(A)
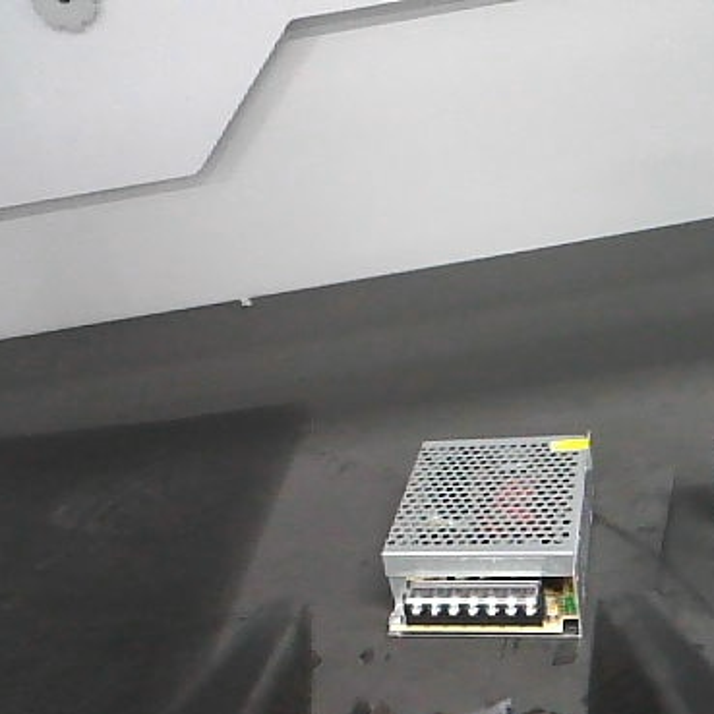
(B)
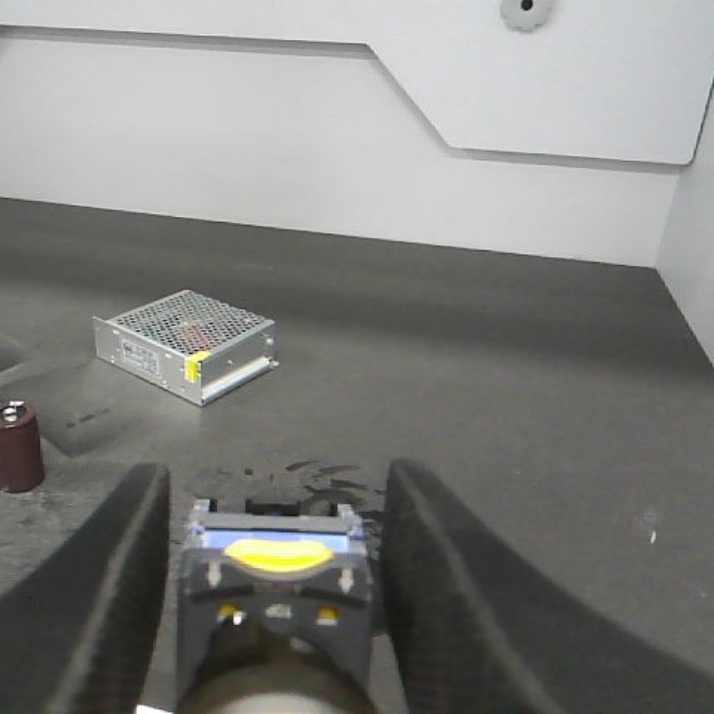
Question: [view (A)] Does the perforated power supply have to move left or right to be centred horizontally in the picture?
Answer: Left.

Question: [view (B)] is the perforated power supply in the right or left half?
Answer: Left.

